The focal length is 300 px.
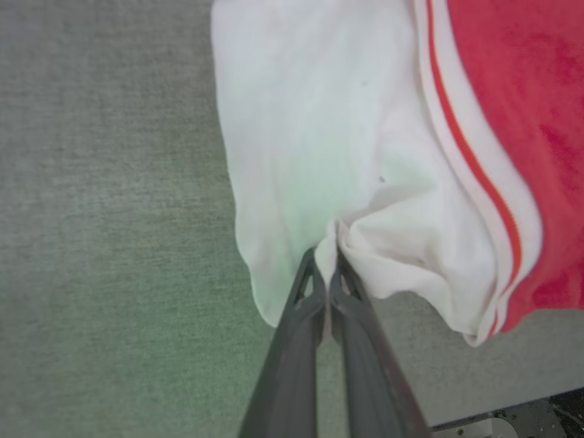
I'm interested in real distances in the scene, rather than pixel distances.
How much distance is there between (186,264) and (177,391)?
5.3cm

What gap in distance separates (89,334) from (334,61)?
0.454ft

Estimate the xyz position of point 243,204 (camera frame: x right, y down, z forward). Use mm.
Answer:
(-17, -5, 111)

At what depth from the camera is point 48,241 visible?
0.12 meters

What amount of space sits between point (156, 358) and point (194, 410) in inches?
1.10

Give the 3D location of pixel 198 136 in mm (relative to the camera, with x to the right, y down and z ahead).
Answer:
(-34, -30, 114)

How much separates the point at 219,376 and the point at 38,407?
2.77 inches

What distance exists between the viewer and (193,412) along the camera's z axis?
0.421 ft

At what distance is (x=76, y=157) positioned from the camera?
0.369 feet

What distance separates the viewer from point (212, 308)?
4.79 inches

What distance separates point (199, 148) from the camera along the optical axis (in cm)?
11.4

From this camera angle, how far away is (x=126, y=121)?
0.11 m

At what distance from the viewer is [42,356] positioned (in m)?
0.12

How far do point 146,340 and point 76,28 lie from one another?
0.12 metres

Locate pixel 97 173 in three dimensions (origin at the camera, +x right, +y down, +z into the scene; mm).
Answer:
(-69, -16, 113)

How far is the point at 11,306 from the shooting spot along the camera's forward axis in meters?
0.12

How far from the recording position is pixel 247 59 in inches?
4.35

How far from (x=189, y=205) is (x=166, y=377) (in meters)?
0.07
